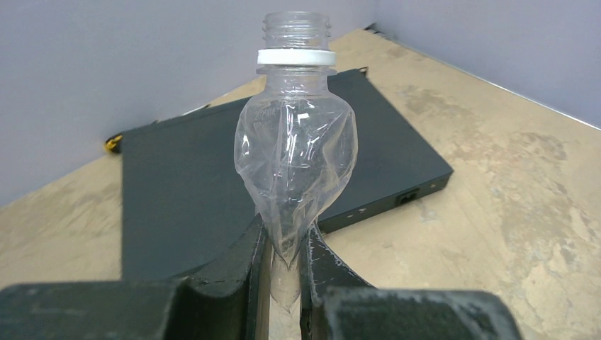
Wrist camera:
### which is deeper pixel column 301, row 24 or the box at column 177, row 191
box at column 177, row 191

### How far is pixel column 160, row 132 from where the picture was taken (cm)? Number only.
50.4

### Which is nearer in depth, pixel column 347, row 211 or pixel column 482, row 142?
pixel column 347, row 211

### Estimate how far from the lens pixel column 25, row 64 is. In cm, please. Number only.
40.8

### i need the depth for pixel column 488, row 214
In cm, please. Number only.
42.4

